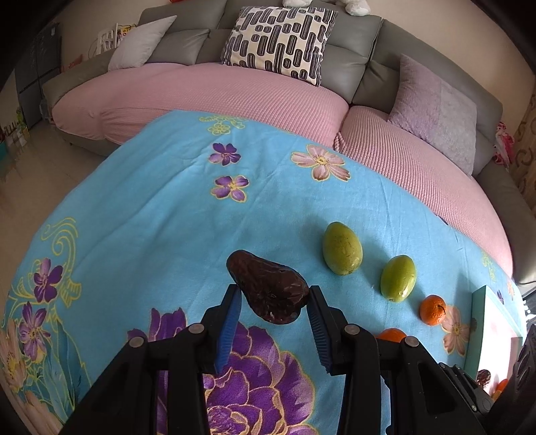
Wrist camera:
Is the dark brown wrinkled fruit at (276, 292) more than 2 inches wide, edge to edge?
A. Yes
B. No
B
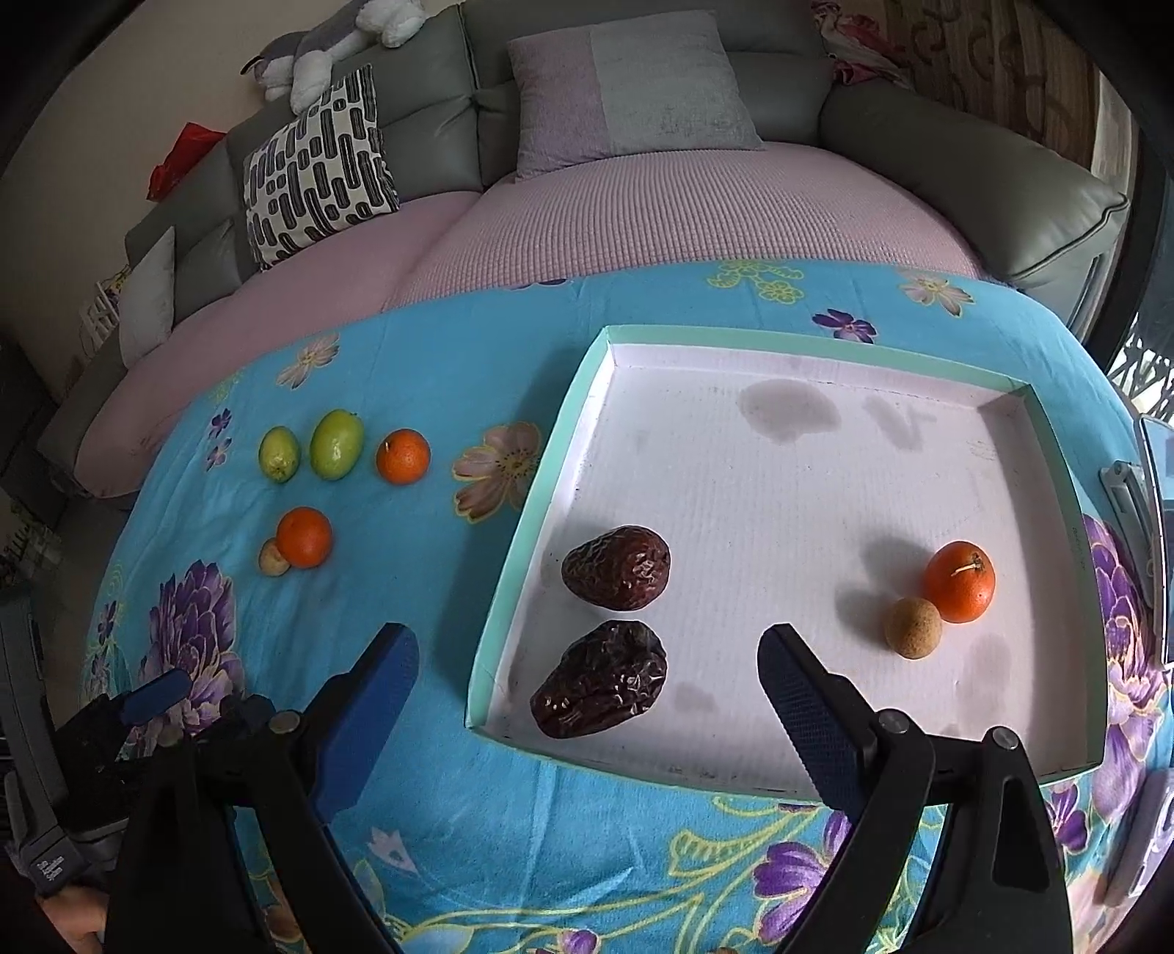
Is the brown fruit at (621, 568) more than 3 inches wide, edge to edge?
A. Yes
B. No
B
